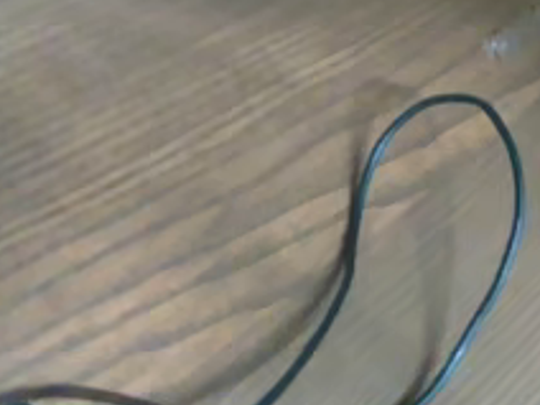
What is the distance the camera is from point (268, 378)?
1.178 feet

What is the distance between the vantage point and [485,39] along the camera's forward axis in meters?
0.479

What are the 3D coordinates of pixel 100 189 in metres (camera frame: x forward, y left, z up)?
(0.366, 0.073, 0.006)

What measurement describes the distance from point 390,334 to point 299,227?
0.215 feet

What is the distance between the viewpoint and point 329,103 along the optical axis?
42.4 centimetres

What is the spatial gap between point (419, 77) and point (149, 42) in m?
0.149

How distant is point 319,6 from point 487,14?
11.2 centimetres

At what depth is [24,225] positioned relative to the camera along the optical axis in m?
0.348

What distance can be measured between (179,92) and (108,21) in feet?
0.160

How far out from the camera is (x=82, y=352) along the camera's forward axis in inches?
13.30

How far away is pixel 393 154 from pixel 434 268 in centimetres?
6.3

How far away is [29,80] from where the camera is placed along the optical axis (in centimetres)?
37.3

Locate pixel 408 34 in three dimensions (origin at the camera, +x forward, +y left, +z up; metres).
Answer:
(0.460, -0.079, 0.095)

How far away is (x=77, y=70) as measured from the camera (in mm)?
383

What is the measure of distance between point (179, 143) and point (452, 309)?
0.154m

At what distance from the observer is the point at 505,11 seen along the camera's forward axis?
0.494 meters

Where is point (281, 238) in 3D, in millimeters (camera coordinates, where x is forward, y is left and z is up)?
(386, -6, -16)

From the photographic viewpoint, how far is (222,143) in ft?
1.292
